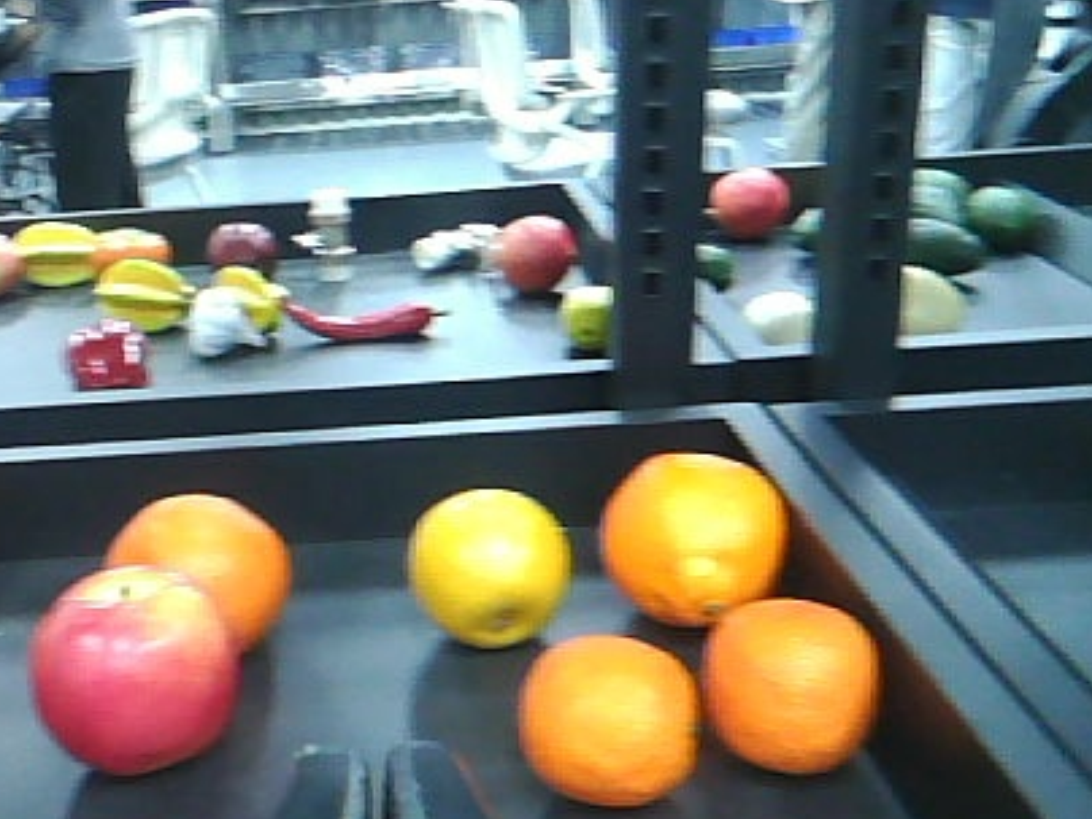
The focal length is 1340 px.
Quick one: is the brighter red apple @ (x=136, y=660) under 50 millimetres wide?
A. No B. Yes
A
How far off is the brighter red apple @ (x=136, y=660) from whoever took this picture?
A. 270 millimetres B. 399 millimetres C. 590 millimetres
C
